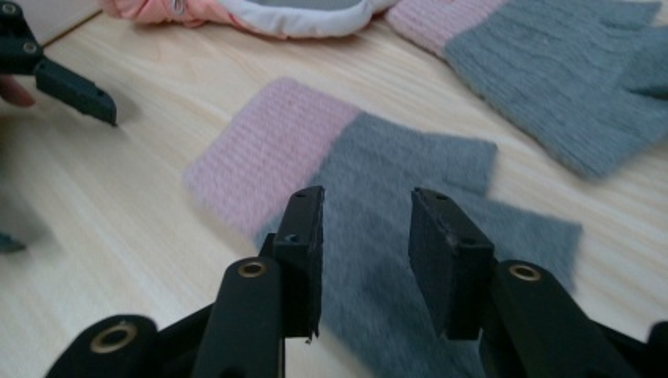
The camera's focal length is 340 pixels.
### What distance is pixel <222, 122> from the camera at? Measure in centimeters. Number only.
19.5

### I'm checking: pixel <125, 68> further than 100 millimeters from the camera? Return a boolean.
True

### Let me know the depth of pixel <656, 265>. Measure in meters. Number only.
0.126

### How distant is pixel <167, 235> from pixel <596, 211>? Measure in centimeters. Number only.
18.8

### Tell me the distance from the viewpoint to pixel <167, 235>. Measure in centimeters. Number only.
16.2

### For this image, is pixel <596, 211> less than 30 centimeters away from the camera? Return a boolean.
True

